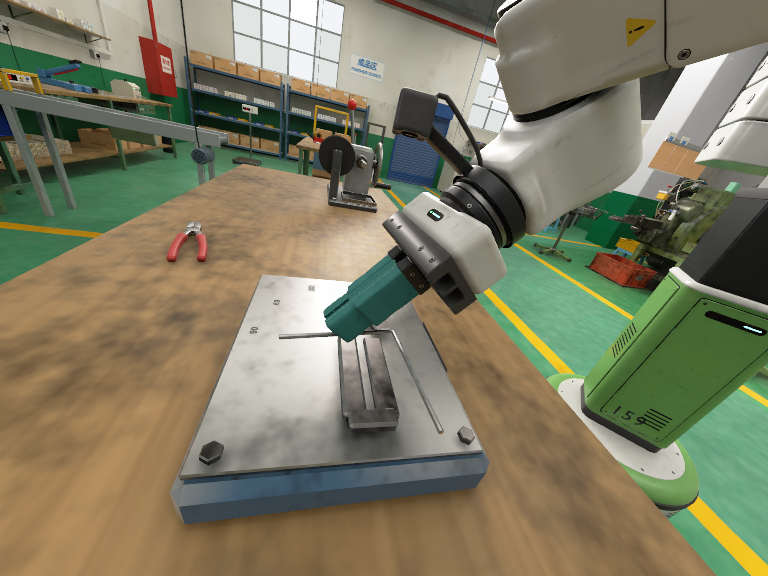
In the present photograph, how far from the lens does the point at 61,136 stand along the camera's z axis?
330.1 centimetres

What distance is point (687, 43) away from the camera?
11.7 cm

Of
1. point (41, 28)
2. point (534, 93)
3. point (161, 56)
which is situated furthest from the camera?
point (161, 56)

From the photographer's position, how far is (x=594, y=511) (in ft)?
0.795

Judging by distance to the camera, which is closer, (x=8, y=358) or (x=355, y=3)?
(x=8, y=358)

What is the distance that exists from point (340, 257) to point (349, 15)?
8573 mm

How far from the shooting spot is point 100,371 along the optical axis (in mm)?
260

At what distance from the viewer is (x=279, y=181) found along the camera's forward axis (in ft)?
3.747

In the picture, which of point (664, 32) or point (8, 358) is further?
point (8, 358)

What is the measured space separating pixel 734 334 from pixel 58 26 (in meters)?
6.264

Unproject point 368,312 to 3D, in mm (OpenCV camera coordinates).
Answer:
(-12, 19, 212)

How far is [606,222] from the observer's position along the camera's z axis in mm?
5879

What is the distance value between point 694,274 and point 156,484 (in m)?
0.960

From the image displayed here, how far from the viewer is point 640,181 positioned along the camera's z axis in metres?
5.323

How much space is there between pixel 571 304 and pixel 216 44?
8795 mm

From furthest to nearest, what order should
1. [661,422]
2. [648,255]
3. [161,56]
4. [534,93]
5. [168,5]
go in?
[168,5]
[161,56]
[648,255]
[661,422]
[534,93]

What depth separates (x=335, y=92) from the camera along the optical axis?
6.722 m

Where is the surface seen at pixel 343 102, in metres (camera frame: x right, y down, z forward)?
(-1.023, -4.684, 6.857)

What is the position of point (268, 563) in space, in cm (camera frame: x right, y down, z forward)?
(-7.4, 17.5, 17.3)

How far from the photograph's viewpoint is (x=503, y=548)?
0.673ft

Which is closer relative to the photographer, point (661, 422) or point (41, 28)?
point (661, 422)

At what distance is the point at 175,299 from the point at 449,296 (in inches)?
14.72

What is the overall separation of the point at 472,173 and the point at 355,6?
8914mm
